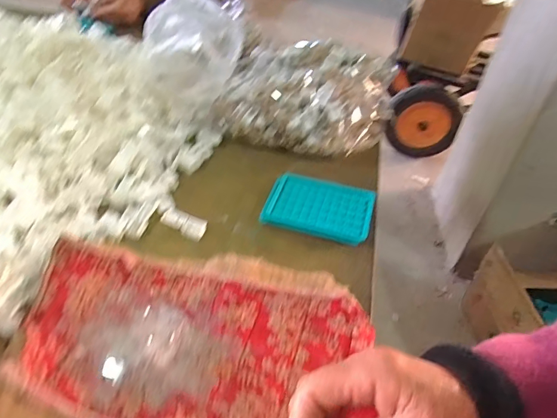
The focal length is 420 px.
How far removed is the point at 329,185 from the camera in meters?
0.58

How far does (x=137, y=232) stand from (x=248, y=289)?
0.17 meters

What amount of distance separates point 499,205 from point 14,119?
4.091ft

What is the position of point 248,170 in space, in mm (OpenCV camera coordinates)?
(-48, -61, 665)

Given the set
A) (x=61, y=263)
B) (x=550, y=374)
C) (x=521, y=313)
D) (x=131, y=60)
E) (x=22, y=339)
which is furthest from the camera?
(x=521, y=313)

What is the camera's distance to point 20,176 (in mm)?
508

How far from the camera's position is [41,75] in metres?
0.58

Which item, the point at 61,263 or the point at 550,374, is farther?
the point at 61,263

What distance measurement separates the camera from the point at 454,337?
123.4 centimetres

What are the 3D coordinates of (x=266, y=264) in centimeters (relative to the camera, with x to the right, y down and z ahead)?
(-1.3, 6.3, 47.4)

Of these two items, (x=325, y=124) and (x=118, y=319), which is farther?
(x=325, y=124)

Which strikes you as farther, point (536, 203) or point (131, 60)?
point (536, 203)

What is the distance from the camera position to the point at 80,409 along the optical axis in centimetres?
35.0

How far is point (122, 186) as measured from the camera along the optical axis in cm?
55.5

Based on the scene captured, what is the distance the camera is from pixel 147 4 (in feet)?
3.25

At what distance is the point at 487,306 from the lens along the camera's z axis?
3.803 feet

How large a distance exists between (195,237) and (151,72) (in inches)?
9.57

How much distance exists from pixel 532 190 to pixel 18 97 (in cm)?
127.6

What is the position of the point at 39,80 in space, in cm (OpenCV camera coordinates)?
(-33.2, -17.8, 58.1)

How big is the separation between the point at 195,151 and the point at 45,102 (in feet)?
0.69

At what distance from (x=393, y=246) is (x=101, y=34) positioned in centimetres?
105.9

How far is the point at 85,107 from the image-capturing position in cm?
58.0

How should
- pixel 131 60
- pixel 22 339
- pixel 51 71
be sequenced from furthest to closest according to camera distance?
1. pixel 131 60
2. pixel 51 71
3. pixel 22 339
